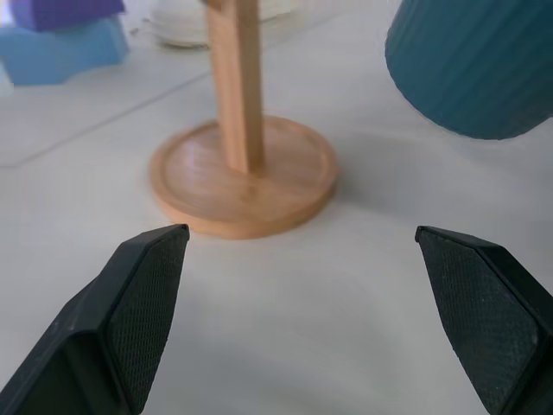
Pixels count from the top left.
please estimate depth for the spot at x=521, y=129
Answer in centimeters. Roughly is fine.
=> 12 cm
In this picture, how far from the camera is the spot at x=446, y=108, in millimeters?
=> 125 mm
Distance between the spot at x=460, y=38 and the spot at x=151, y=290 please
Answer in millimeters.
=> 115 mm
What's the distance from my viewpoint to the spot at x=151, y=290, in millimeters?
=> 74 mm
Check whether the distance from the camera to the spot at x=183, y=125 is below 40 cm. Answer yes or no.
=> yes
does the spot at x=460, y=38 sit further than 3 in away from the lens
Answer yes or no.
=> yes
